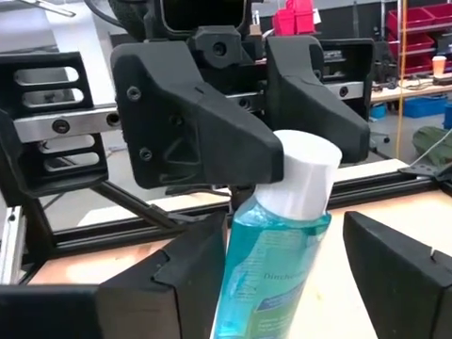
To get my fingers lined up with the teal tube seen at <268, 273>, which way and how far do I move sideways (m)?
left 0.006
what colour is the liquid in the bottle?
blue-green, like teal
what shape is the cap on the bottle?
it's roughly a cylinder with a flat top.
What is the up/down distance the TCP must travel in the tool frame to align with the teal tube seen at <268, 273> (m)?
down 0.009
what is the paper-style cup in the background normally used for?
it's normally used for holding a drink like coffee.
